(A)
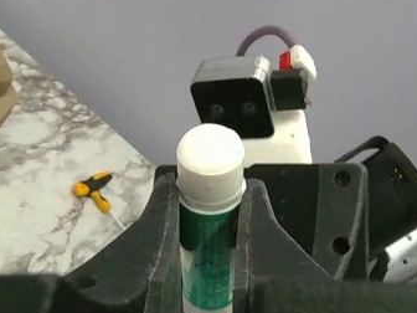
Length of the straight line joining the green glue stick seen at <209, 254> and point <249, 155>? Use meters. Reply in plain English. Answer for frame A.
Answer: They're about 0.134 meters apart.
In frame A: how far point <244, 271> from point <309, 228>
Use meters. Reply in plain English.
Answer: I'd say 0.146 meters.
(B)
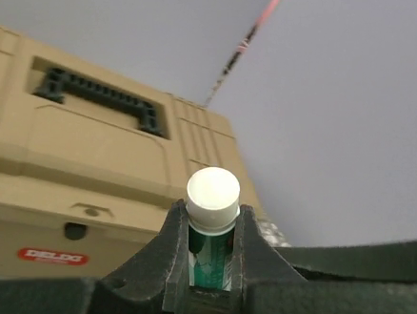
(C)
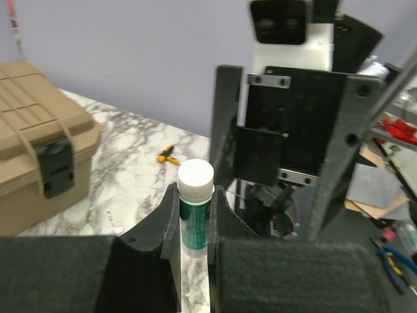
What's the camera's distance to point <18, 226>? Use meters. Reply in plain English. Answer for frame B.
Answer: About 0.393 meters from the camera.
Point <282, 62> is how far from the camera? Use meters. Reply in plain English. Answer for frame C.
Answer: That's 0.194 meters.
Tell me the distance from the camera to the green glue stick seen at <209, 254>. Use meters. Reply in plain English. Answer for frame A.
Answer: About 0.140 meters.
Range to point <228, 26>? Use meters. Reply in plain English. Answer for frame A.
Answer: The depth is 0.740 meters.
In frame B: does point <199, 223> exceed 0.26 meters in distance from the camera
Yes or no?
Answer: No
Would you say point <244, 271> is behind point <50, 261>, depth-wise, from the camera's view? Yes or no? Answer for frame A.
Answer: No
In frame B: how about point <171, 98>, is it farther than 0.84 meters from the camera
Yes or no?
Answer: No
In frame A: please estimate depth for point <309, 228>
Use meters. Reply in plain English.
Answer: 0.220 meters from the camera.
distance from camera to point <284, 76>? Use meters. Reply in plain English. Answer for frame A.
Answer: Approximately 0.259 meters.
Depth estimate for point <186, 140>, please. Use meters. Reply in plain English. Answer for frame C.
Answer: 0.799 meters or so.
